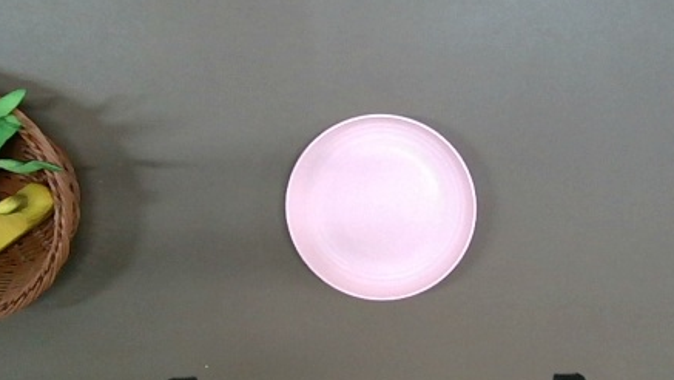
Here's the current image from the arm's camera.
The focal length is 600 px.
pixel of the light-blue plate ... no light-blue plate visible
